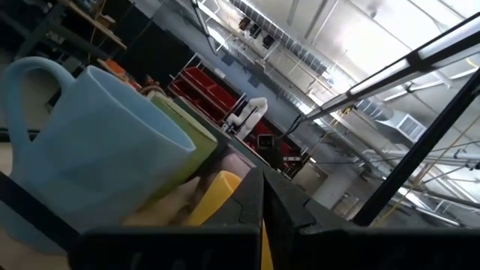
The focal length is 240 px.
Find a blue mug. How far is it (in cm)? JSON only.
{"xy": [109, 150], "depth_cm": 14.3}
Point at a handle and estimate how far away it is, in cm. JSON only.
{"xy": [27, 64], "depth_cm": 14.9}
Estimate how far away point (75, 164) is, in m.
0.14
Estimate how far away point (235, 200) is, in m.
0.07
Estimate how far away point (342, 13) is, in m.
3.07
